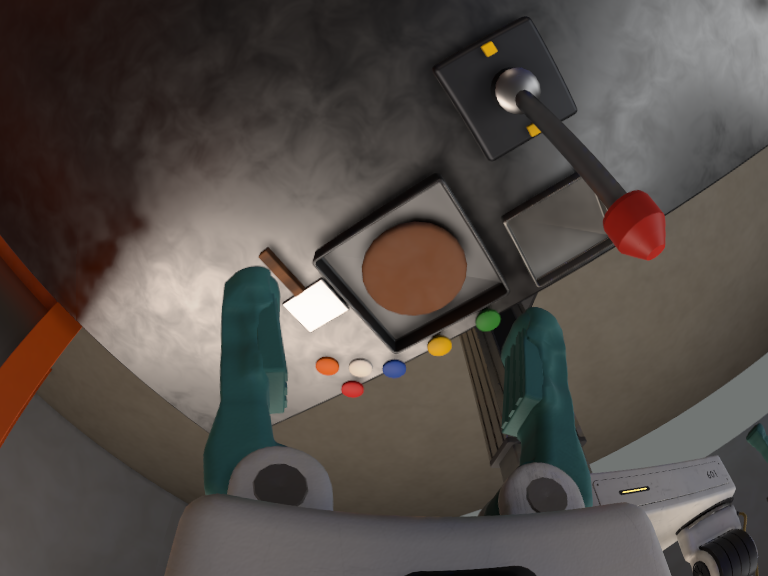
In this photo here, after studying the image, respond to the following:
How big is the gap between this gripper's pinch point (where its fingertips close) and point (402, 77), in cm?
42.9

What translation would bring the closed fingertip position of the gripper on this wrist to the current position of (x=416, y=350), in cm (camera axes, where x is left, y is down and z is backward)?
(-5.4, 10.3, -57.2)

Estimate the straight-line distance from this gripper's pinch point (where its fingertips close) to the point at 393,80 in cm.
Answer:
42.8

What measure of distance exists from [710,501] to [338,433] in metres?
1.999

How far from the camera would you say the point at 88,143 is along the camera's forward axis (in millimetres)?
467

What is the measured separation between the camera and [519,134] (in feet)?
1.533

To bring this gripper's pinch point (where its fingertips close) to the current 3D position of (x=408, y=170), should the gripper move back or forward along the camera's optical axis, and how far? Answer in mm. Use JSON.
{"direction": "forward", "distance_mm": 397}

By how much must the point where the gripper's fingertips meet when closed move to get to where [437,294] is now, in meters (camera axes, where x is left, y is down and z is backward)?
(-0.078, 0.001, -0.475)

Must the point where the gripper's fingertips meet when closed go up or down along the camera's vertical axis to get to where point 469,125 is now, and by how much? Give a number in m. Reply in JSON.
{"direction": "up", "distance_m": 0.217}

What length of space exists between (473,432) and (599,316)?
100.7cm

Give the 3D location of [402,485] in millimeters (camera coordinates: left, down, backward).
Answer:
(-131, 1395, -2532)

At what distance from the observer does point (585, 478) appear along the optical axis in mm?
71

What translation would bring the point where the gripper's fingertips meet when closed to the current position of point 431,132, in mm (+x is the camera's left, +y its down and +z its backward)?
(-59, -215, -368)

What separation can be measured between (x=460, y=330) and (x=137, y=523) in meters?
3.218

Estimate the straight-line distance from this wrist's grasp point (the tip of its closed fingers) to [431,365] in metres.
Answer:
1.810

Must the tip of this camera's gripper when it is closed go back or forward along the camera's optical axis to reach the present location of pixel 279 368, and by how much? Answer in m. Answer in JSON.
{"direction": "back", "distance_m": 0.039}

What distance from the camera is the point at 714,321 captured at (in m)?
1.804

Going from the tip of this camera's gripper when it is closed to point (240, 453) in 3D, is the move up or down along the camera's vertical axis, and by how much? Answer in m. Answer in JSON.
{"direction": "down", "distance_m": 0.022}

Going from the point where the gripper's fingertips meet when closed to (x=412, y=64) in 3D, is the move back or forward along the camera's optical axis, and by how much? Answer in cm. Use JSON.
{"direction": "forward", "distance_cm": 31.8}

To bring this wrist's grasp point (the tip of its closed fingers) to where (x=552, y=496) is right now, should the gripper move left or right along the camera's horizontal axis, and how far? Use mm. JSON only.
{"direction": "right", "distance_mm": 28}
